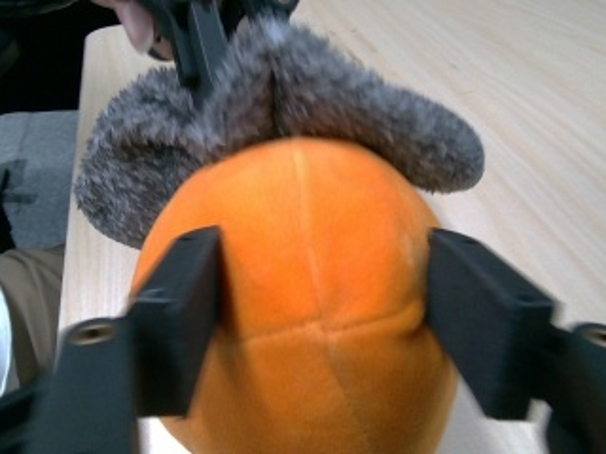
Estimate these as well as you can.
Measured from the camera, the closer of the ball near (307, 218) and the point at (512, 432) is the ball near (307, 218).
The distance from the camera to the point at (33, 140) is 144.7 centimeters.
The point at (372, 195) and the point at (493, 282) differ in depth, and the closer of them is the point at (493, 282).
